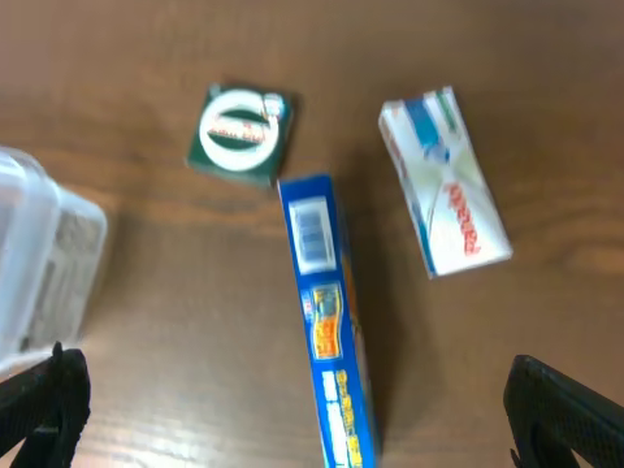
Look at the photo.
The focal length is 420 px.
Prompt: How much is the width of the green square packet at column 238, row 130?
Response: 64 mm

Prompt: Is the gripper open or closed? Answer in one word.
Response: Open

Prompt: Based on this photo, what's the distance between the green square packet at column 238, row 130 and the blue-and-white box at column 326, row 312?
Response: 161 mm

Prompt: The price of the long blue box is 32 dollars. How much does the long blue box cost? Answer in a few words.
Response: 32 dollars

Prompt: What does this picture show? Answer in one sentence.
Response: Several small packages and part of a whitish plastic container sit on a brown wooden surface, with two black gripper fingers at the lower edges.

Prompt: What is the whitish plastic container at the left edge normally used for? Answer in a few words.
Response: Holding or storing things

